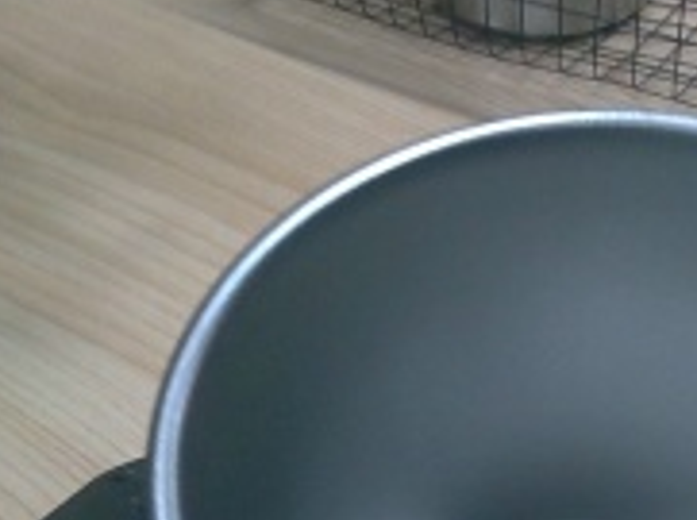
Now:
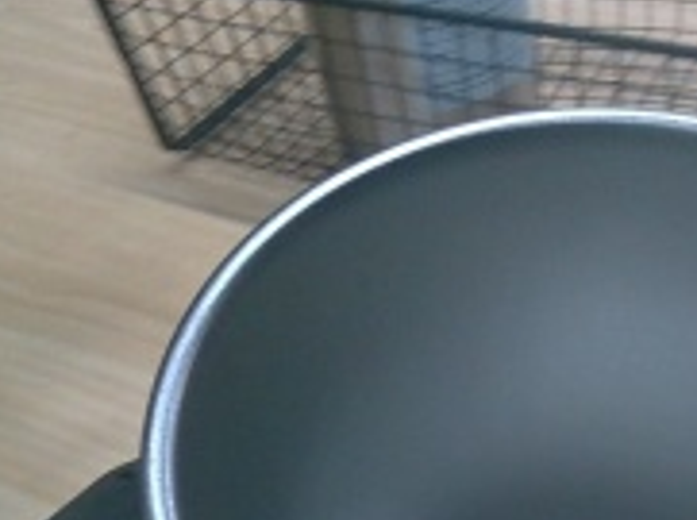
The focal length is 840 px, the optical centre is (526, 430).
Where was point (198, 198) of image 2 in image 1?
[268, 35]
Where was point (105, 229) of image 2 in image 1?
[163, 56]
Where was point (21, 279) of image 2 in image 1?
[65, 98]
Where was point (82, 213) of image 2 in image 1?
[138, 37]
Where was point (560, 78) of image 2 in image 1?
out of view
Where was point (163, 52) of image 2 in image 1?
out of view
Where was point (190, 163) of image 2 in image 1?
out of view
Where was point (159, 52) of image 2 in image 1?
out of view
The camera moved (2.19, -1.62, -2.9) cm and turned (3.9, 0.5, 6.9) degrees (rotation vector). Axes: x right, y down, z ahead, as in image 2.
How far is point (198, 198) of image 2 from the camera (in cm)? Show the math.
Same point in image 1: (268, 35)
Lens distortion: small
Without the rotation = (268, 35) rotated by (-3.9, -0.5, -6.9) degrees = (226, 135)
Shift in y = 135 - 198 = -63 px
Pixels from centre = 135 - 430 = -295 px
Depth = (focal length × move down - pixels from centre × move ahead) / shift = (840 × (-1.62) - (-295) × (-2.9)) / (-63) = (-1360.8 - 855.5) / (-63) = -2216.3 / (-63) = 35.2 cm
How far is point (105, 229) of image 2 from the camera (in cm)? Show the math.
Same point in image 1: (163, 56)
Lens distortion: small
Without the rotation = (163, 56) rotated by (-3.9, -0.5, -6.9) degrees = (126, 166)
Shift in y = 166 - 229 = -63 px
Pixels from centre = 166 - 430 = -264 px
Depth = (focal length × move down - pixels from centre × move ahead) / shift = (840 × (-1.62) - (-264) × (-2.9)) / (-63) = (-1360.8 - 765.6) / (-63) = -2126.4 / (-63) = 33.8 cm
